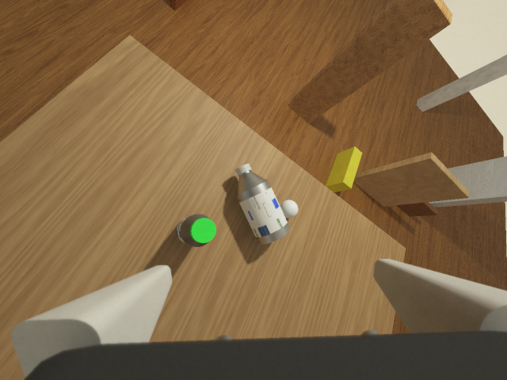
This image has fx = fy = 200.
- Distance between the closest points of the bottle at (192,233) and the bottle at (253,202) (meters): 0.077 m
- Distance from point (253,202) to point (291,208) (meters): 0.101 m
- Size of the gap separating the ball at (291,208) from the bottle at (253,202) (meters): 0.014 m
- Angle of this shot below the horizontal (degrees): 63 degrees
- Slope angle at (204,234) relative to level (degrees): 0 degrees
